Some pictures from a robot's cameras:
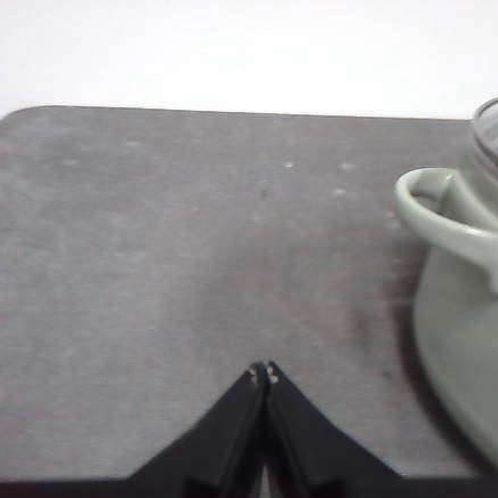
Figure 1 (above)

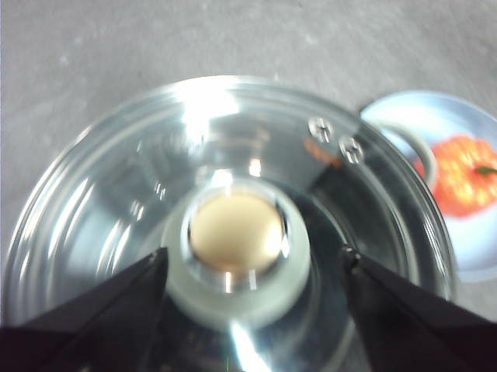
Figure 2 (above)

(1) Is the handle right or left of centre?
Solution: Right.
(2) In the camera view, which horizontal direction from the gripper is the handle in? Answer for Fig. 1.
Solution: Right.
